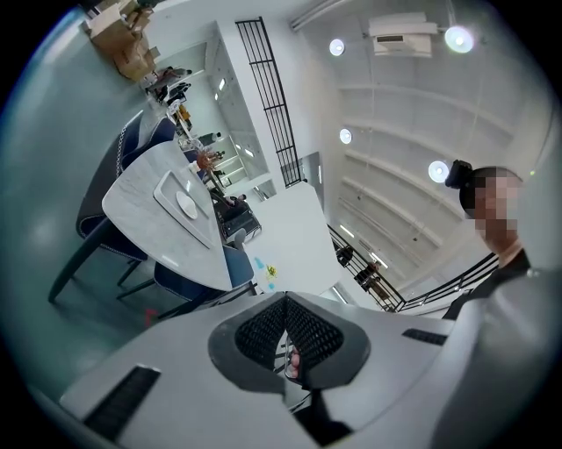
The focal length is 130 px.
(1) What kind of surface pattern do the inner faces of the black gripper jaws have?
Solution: They have a dark, mesh-like grid texture.
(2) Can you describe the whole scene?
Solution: A wide, tilted view shows a large white room with round ceiling lights, black railings and a greenish floor. A pale table with a tray and a round white item on it stands at the left beside dark blue chairs, with cardboard boxes further back. A gripper with black jaws fills the bottom, and a person with a blurred face is at the right.
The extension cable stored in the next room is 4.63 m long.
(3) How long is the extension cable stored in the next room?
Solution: 4.63 m
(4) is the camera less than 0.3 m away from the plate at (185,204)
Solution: no
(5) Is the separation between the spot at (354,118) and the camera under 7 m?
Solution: yes
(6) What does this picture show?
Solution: It is a tilted fisheye view of a bright indoor space, with a gripper in the foreground, a table with chairs on the left and a person on the right.
